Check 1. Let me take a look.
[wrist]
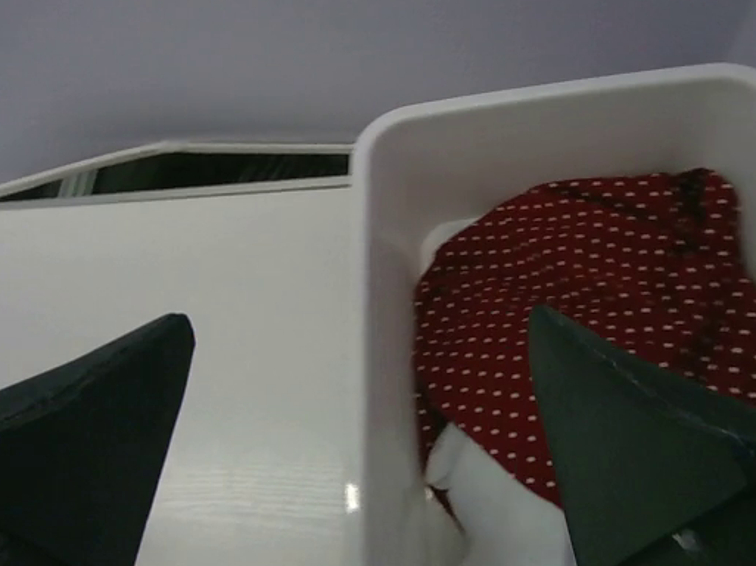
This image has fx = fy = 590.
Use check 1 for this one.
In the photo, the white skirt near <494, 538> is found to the right of the gripper.
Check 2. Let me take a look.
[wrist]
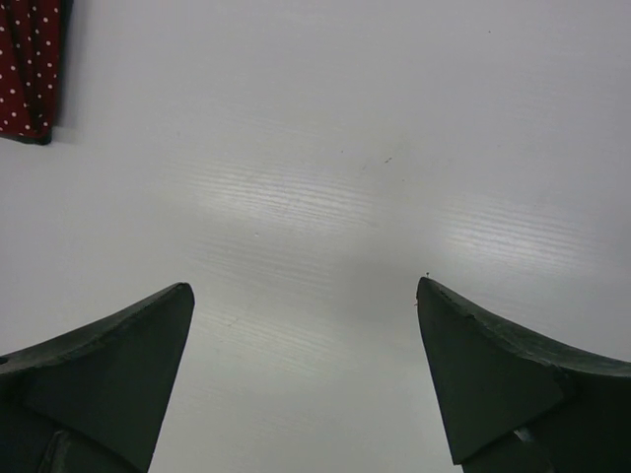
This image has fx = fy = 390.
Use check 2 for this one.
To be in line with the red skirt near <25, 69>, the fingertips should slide 25.3 centimetres to the left.
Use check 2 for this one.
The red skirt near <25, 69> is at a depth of 34.2 centimetres.
